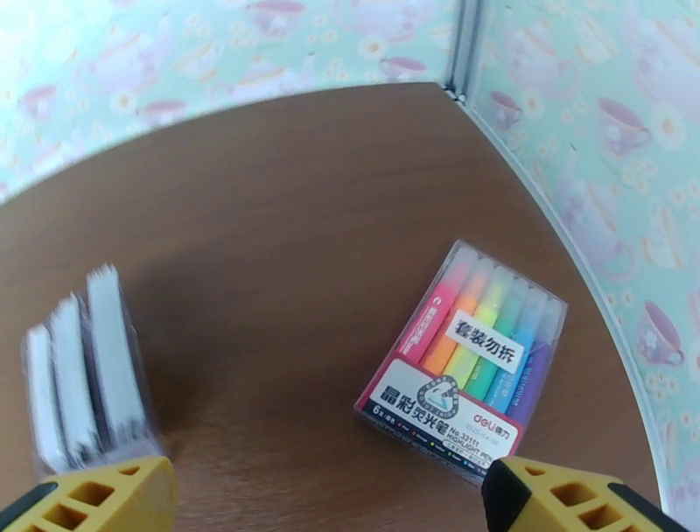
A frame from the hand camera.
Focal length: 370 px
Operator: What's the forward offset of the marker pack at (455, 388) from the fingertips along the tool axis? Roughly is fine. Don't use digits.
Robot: Nine centimetres.
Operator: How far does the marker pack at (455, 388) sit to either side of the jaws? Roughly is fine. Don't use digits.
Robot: Right six centimetres.
